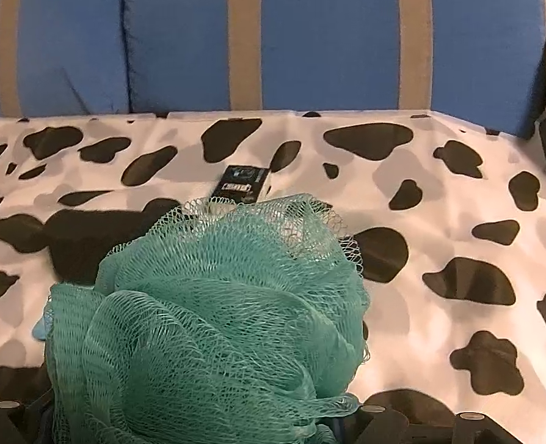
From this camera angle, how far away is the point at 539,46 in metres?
0.491

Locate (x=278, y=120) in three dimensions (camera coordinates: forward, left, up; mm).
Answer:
(591, -9, 132)

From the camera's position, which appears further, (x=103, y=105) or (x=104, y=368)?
(x=103, y=105)

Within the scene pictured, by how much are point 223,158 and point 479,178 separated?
304 mm

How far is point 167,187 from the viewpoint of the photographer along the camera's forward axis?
1.731 ft

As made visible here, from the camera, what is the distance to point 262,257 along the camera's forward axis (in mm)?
113

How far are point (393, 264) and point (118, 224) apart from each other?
0.786 feet

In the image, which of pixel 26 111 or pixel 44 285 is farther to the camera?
pixel 26 111

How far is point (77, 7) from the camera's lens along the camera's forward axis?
0.597 m

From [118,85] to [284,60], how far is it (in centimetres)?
25.6

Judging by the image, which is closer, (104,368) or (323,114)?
(104,368)

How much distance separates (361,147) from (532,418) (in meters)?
0.354

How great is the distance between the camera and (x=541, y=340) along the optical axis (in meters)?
0.324

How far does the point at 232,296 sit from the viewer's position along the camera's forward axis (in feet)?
0.334

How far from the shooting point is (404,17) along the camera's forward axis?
516 mm

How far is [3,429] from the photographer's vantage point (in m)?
0.069

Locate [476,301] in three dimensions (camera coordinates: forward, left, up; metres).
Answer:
(0.350, -0.171, -0.059)

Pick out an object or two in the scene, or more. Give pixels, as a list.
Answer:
- teal mesh bath pouf (210, 340)
